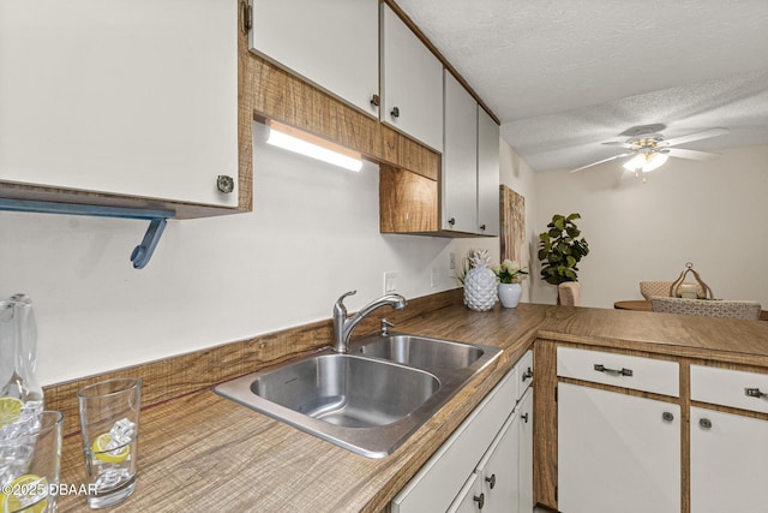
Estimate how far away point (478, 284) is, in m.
2.10
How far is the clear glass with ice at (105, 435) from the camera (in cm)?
55.4
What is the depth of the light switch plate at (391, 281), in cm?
170.7
